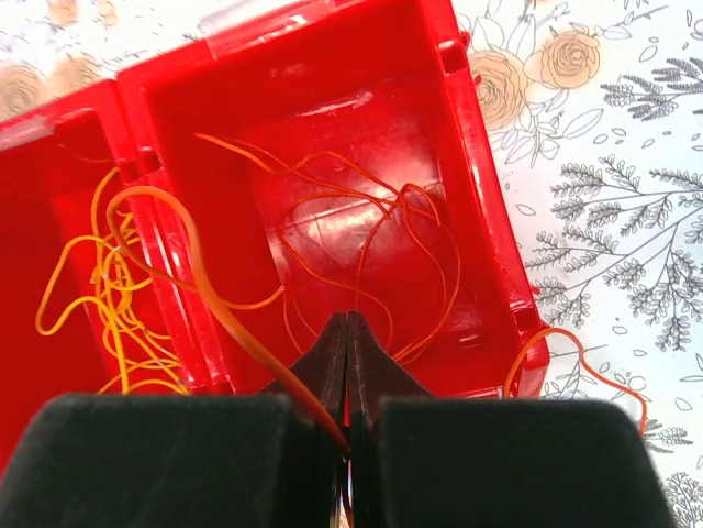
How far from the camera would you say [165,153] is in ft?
0.515

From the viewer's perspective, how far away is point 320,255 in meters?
0.228

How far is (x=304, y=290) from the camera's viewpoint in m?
0.232

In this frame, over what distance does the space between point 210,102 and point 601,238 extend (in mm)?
190

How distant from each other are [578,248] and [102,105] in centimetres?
21.7

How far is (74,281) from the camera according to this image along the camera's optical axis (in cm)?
24.4

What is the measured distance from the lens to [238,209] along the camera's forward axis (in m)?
0.206

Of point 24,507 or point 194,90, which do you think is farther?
point 194,90

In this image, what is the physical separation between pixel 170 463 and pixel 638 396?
24.9 centimetres

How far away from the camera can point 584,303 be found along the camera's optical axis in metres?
0.215

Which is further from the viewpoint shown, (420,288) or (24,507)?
(420,288)

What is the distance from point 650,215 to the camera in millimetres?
206

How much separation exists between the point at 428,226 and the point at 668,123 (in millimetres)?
120

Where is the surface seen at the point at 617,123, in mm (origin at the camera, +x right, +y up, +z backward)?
(127, 69, -203)

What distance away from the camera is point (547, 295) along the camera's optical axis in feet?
0.714

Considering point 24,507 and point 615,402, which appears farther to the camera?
point 615,402

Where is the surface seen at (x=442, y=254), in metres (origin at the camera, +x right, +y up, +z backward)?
(0.046, 0.007, -0.219)
